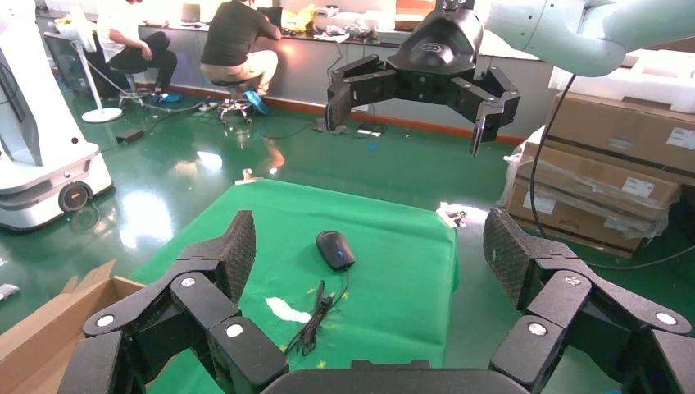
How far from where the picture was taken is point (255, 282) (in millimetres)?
665

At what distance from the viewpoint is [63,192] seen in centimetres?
211.2

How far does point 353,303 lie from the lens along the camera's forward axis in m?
0.638

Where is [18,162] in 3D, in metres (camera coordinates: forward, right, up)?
(2.033, -1.897, 0.221)

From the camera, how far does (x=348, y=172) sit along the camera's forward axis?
2.782 meters

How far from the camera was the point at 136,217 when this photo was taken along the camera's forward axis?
7.223 ft

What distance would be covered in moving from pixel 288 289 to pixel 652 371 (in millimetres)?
613

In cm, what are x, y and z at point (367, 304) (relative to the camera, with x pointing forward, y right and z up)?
(63.7, 3.4, -18.5)

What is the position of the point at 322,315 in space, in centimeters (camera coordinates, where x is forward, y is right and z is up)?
(60.6, -4.4, -19.4)

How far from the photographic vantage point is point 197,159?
2.862 metres

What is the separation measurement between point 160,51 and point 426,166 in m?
3.156

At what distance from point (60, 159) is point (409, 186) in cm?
221.0

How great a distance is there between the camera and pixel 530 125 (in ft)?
9.664

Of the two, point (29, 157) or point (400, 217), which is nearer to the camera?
point (400, 217)

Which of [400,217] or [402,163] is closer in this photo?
[400,217]

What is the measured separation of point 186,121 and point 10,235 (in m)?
1.832

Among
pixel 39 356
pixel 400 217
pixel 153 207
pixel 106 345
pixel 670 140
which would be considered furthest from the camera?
pixel 153 207

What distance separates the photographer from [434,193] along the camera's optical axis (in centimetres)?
258.4

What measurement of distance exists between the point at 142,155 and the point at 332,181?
5.170 ft

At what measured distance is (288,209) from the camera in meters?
0.861

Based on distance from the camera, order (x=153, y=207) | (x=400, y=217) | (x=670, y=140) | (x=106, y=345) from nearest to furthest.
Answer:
(x=106, y=345), (x=400, y=217), (x=670, y=140), (x=153, y=207)

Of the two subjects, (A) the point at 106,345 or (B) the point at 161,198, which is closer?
(A) the point at 106,345

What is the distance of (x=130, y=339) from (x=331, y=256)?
62.8 cm
